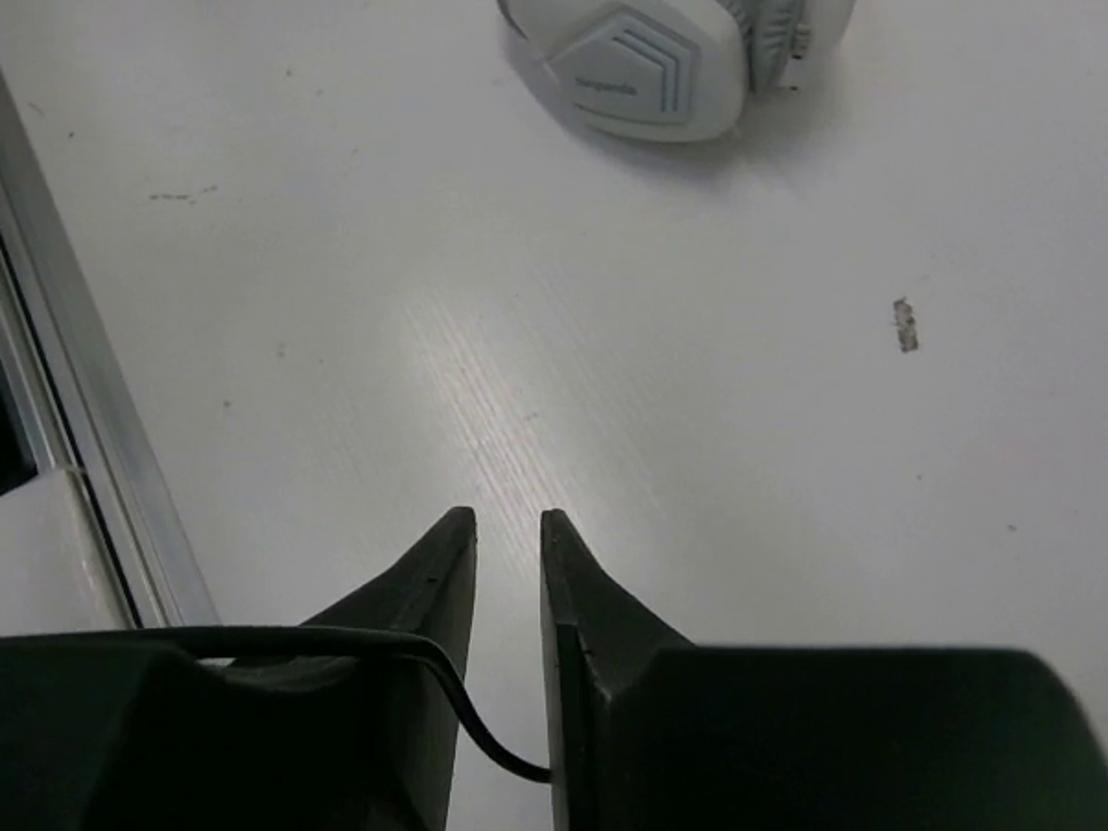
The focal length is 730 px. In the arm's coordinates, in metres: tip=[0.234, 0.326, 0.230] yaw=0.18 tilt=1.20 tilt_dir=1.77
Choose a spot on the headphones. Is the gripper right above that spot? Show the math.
Headphones: at (655, 67)
Going straight down, the gripper lands at: (539, 613)
Gap right in the image ≈ 0.059 m
Gap up in the image ≈ 0.260 m
Image right, in the arm's axes = (cos(yaw), sin(yaw)) = (cos(0.18), sin(0.18)) = (0.984, 0.179)
Image up, in the arm's axes = (-sin(yaw), cos(yaw)) = (-0.179, 0.984)
Move = gap right × image right + gap up × image up = 0.059 × (0.984, 0.179) + 0.260 × (-0.179, 0.984) = (0.012, 0.266) m
Target = tip + move = (0.234, 0.326) + (0.012, 0.266) = (0.246, 0.592) m
Distance to move = √(0.012² + 0.266²) = 0.266 m
Lined up (within 0.02 m)? 0.266 ≥ 0.02, so no
